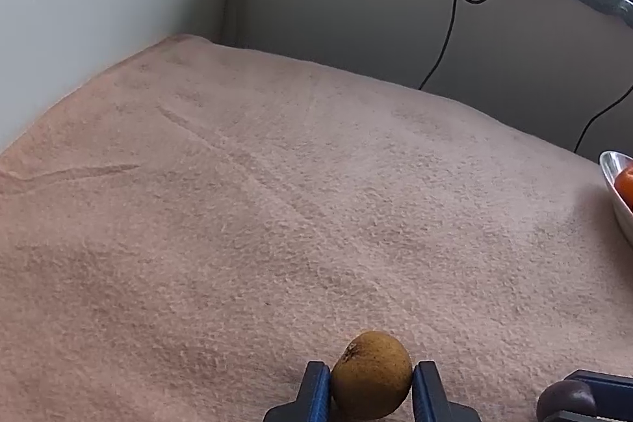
If you rotated the image a full 360 degrees, which side of the plum seen at (x=565, y=399) would the brown round fruit seen at (x=371, y=375) be on, right or left?
left
If you numbered the plum seen at (x=565, y=399) and the brown round fruit seen at (x=371, y=375) from left to right, which would get number 1: the brown round fruit seen at (x=371, y=375) or the plum seen at (x=565, y=399)?
the brown round fruit
Suppose the image is cut down the middle and the two halves trade places. Would the part of the pink cloth seen at (x=184, y=242) then sit in the right-hand half?
yes
